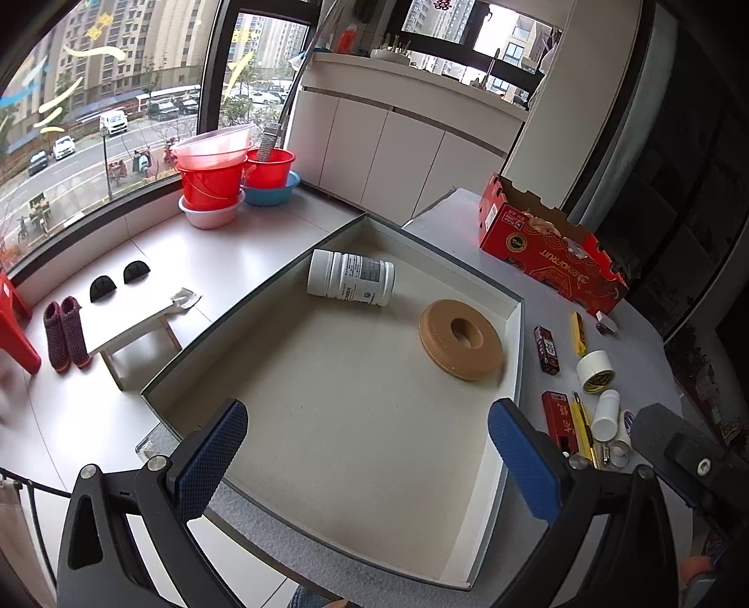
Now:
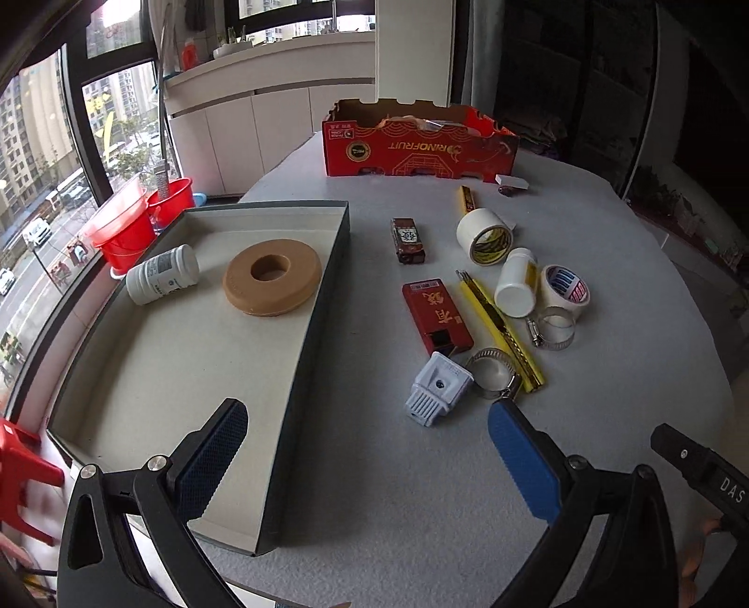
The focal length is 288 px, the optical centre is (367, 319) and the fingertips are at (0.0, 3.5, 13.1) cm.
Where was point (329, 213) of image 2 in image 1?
[504, 301]
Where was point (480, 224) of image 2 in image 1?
[600, 363]
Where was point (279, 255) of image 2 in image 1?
[472, 323]
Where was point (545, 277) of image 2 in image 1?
[623, 417]
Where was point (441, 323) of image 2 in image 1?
[565, 431]
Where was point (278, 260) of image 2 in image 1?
[467, 327]
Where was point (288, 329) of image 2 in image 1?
[473, 398]
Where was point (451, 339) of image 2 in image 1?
[568, 445]
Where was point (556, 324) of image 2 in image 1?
[614, 452]
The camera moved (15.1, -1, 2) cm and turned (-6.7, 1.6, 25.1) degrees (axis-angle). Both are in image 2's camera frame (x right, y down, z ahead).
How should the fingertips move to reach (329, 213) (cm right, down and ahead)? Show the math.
In image 1: (504, 301)
Lens distortion: too large to triangulate
Depth by eye ≈ 26.1 cm
Right of the camera ≈ -3.6 cm
Down from the camera ≈ -10.1 cm
From the fingertips = (right, down, depth) - fingertips = (-3.6, -10.1, 26.1) - (0.0, 3.5, 13.1) = (-3.6, -13.6, 13.0) cm
Between the fingers? no
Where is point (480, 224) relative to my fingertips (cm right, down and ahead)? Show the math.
In image 1: (600, 363)
Lens distortion: too large to triangulate
Depth by eye ≈ 22.7 cm
Right of the camera ≈ 9.8 cm
Down from the camera ≈ -8.3 cm
From the fingertips = (right, down, depth) - fingertips = (9.8, -8.3, 22.7) - (0.0, 3.5, 13.1) = (9.8, -11.8, 9.6) cm
Between the fingers? no
